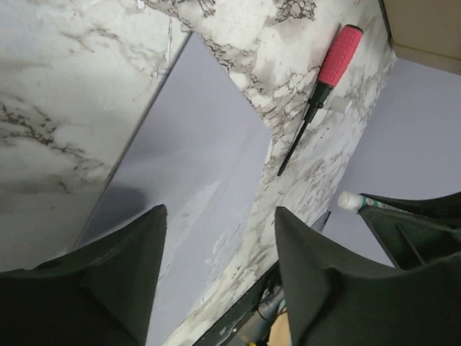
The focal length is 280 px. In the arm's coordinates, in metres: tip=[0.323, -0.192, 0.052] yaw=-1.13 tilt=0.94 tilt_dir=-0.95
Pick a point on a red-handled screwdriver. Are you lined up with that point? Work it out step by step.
Red-handled screwdriver: at (340, 54)
Spot straight below the gripper: (170, 183)
Gap right in the image ≈ 0.208 m
Gap up in the image ≈ 0.021 m
Image right, in the arm's axes = (cos(yaw), sin(yaw)) = (cos(-1.13), sin(-1.13)) = (0.427, -0.904)
Image up, in the arm's axes = (-sin(yaw), cos(yaw)) = (0.904, 0.427)
Move = gap right · image right + gap up · image up = 0.208 · (0.427, -0.904) + 0.021 · (0.904, 0.427) = (0.108, -0.179) m
Target = tip + move = (0.323, -0.192) + (0.108, -0.179) = (0.431, -0.371) m
Length of the move = √(0.108² + (-0.179)²) = 0.209 m
Lined up (within 0.02 m)? 0.209 ≥ 0.02, so no
